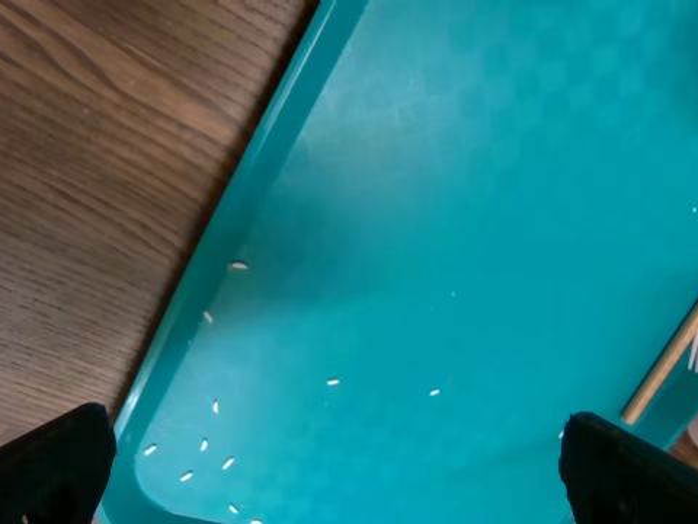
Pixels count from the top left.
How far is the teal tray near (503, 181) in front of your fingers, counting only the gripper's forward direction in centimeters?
Roughly 13.3 centimeters.
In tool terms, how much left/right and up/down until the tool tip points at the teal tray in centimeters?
7.4 centimeters right / 1.3 centimeters up.
